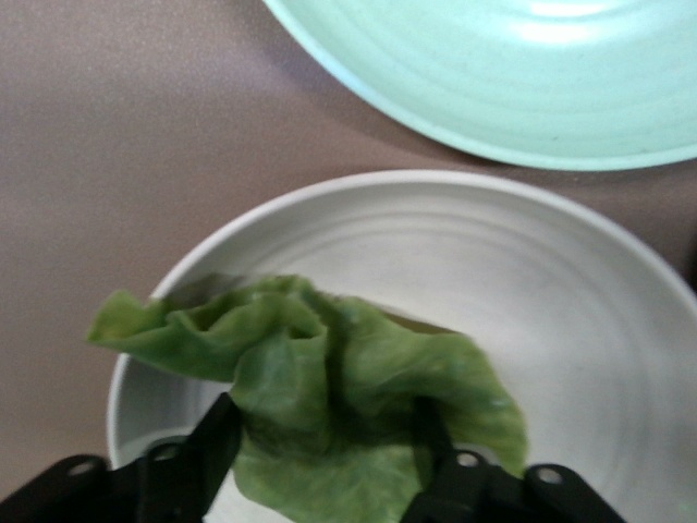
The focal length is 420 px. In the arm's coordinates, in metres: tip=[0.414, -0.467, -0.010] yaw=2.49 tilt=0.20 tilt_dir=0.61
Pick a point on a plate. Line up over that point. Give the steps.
Plate: pixel (582, 320)
Where the gripper would land: (325, 425)
Gap right in the picture: about 0.085 m
Gap up in the picture: about 0.051 m
Picture right, in the arm's axes = (cos(yaw), sin(yaw)) = (cos(2.49), sin(2.49)) = (-0.795, 0.606)
Picture up, in the arm's axes = (-sin(yaw), cos(yaw)) = (-0.606, -0.795)
Move = gap right * picture right + gap up * picture up = 0.085 * (-0.795, 0.606) + 0.051 * (-0.606, -0.795) = (-0.098, 0.011) m
Goal = tip + move = (0.414, -0.467) + (-0.098, 0.011) = (0.316, -0.456) m
Length of the move = sqrt((-0.098)^2 + 0.011^2) = 0.099 m
Lined up before moving (within 0.02 m)? 0.099 >= 0.02, so no
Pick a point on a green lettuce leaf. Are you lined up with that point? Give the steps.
Green lettuce leaf: pixel (328, 371)
Where the gripper would land: (325, 425)
Gap right in the picture: about 0.006 m
Gap up in the picture: about 0.038 m
Picture right, in the arm's axes = (cos(yaw), sin(yaw)) = (cos(2.49), sin(2.49)) = (-0.795, 0.606)
Picture up, in the arm's axes = (-sin(yaw), cos(yaw)) = (-0.606, -0.795)
Move = gap right * picture right + gap up * picture up = 0.006 * (-0.795, 0.606) + 0.038 * (-0.606, -0.795) = (-0.028, -0.027) m
Goal = tip + move = (0.414, -0.467) + (-0.028, -0.027) = (0.386, -0.494) m
Length of the move = sqrt((-0.028)^2 + (-0.027)^2) = 0.039 m
Lined up (within 0.02 m)? 0.039 >= 0.02, so no
